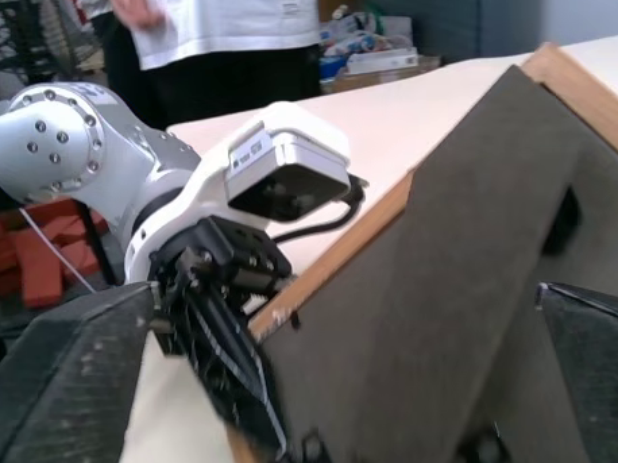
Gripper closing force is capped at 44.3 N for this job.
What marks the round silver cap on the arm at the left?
A ring of small bolts or screws

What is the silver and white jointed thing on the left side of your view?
It is a robot arm with a camera and gripper mounted on its end.

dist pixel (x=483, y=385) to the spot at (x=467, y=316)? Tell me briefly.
18 mm or so.

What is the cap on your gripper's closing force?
44.3 N

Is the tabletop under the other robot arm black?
No, it's pale.

